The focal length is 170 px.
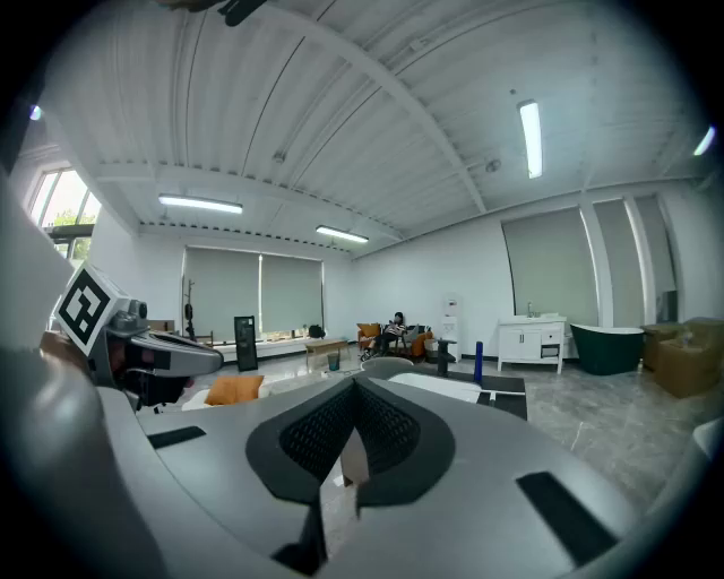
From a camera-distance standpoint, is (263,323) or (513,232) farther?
(263,323)

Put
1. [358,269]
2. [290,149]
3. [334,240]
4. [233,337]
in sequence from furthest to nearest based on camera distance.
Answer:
[358,269] → [334,240] → [233,337] → [290,149]

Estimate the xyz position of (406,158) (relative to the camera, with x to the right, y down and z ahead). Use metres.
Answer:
(0.566, -1.596, 1.668)

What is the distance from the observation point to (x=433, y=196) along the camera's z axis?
2.390 meters

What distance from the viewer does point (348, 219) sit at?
112.15 inches

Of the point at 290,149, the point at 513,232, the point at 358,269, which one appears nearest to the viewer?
the point at 290,149

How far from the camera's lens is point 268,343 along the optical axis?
135.49 inches

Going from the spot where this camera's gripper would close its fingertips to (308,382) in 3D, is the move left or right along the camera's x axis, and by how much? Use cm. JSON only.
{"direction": "left", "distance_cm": 73.4}

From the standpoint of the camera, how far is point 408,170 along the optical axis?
185.5 cm

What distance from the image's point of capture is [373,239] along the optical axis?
4211 millimetres

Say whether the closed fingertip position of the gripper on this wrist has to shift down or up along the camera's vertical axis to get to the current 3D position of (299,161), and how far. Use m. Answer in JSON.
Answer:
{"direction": "up", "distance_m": 1.585}

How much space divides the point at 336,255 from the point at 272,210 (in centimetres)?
239.4

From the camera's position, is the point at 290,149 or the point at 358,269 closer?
the point at 290,149

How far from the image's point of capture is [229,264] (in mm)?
3158

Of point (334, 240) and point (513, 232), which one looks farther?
point (334, 240)

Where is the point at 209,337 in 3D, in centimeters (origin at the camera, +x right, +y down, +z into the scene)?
(-293.3, 86.3, 267.9)

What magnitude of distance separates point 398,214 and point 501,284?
2.234 m

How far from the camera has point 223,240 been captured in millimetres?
3021

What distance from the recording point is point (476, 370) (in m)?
0.646

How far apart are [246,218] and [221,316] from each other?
6.709 ft

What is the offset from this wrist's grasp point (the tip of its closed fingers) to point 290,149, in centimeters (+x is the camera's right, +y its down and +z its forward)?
(-72.6, -159.5, 132.5)

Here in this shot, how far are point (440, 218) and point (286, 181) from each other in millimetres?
2829

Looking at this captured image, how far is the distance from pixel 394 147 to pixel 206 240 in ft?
12.579

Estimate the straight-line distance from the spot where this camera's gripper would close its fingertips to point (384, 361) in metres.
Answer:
2.238

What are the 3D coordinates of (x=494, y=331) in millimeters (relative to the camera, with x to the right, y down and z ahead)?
(2351, 659, 2454)

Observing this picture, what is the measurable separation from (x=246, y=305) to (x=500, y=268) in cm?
504.7

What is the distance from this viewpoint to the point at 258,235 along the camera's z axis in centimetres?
345.8
